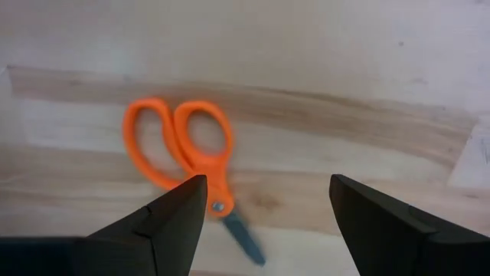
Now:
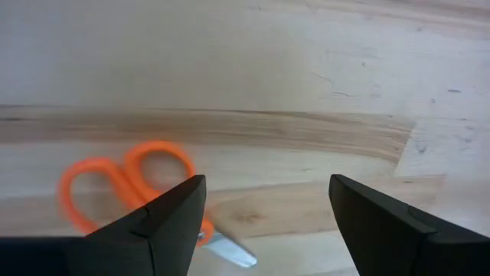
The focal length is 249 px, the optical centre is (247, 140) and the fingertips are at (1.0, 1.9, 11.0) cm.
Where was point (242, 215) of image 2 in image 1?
[260, 199]
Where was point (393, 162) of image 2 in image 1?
[446, 166]
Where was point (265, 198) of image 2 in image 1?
[284, 184]
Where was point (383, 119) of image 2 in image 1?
[432, 112]
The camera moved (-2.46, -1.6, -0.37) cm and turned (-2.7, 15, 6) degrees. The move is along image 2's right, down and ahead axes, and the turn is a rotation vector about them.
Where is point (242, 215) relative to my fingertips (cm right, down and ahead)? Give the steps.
In image 1: (260, 199)
Lens distortion: small
With the camera's turn undone = (260, 199) rotated by (2.7, -15, -6) degrees = (200, 189)
Parallax in x = 200 − 242 = -42 px
Pixels from centre = 200 − 247 = -47 px
Depth = (focal length × move right − pixels from centre × move ahead) ÷ parallax = (249 × (-2.46) − (-47) × (-0.37)) ÷ (-42) = (-612.54 − 17.39) ÷ (-42) = -629.93 ÷ (-42) = 15.0 cm
Right of the camera = (x − centre x) × depth ÷ focal length = (242 − 247) × 15.0 ÷ 249 = -0.3 cm
Down from the camera = (y − centre y) × depth ÷ focal length = (215 − 140) × 15.0 ÷ 249 = 4.5 cm
Offset = (right, down, depth) − fingertips = (-0.3, 4.5, 15.0) − (1.0, 1.9, 11.0) = (-1.3, 2.6, 4.0) cm
Between the fingers? no
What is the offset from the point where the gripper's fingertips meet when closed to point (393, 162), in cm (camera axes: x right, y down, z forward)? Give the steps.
In image 1: (446, 166)
Lens distortion: small
With the camera's turn undone = (446, 166) rotated by (2.7, -15, -6) degrees = (357, 136)
Parallax in x = 357 − 393 = -36 px
Pixels from centre = 357 − 247 = 110 px
Depth = (focal length × move right − pixels from centre × move ahead) ÷ parallax = (249 × (-2.46) − 110 × (-0.37)) ÷ (-36) = (-612.54 − (-40.7)) ÷ (-36) = -571.84 ÷ (-36) = 15.9 cm
Right of the camera = (x − centre x) × depth ÷ focal length = (393 − 247) × 15.9 ÷ 249 = 9.3 cm
Down from the camera = (y − centre y) × depth ÷ focal length = (162 − 140) × 15.9 ÷ 249 = 1.4 cm
Offset = (right, down, depth) − fingertips = (9.3, 1.4, 15.9) − (1.0, 1.9, 11.0) = (8.3, -0.5, 4.9) cm
Between the fingers? no
